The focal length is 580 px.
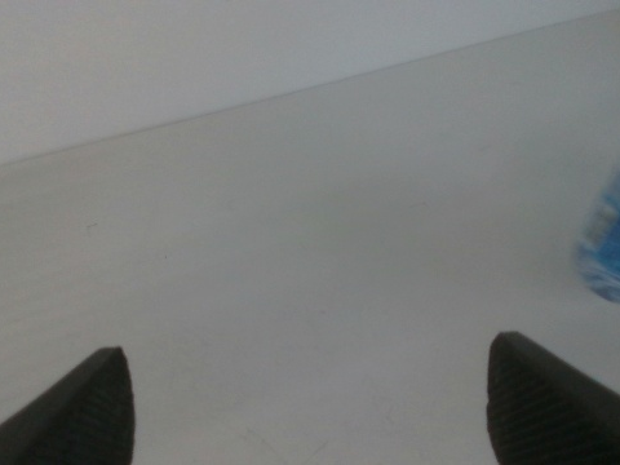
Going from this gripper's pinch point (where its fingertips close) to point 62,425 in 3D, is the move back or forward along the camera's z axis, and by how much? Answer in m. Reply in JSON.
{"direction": "back", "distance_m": 0.034}

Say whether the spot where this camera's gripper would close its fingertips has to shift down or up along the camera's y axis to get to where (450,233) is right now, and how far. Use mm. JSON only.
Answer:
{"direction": "up", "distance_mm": 31}

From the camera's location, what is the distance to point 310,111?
2.039 feet

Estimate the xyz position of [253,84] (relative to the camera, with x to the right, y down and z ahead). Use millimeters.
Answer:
(-58, -153, 606)

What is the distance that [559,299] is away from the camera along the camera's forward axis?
0.422 metres

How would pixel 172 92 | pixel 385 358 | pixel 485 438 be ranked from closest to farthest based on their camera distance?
pixel 485 438
pixel 385 358
pixel 172 92

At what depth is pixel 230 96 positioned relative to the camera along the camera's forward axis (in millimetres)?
603

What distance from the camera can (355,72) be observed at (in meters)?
0.653

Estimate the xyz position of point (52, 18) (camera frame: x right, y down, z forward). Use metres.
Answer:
(-0.213, -0.177, 0.481)

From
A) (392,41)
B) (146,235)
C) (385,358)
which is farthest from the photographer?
(392,41)

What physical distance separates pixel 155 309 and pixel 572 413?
1.186 feet

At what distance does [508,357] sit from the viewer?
0.110 m

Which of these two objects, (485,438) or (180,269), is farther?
(180,269)

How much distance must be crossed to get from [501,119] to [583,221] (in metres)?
0.160

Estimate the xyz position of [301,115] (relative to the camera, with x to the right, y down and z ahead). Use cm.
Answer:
(-0.9, -12.3, 61.5)

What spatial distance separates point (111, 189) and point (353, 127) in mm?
244

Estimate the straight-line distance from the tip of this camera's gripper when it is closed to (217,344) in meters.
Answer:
0.285

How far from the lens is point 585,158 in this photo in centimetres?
54.9

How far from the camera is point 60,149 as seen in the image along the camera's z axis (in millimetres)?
560

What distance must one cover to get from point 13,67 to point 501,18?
1.756 feet

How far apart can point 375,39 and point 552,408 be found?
592 millimetres

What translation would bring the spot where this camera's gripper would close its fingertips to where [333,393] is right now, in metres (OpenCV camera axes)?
(0.014, 0.069, 0.245)

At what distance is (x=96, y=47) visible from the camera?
0.512m

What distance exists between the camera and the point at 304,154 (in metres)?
0.563

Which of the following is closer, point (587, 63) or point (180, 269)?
point (180, 269)

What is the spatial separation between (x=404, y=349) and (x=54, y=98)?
1.245ft

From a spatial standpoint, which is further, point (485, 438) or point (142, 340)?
point (142, 340)
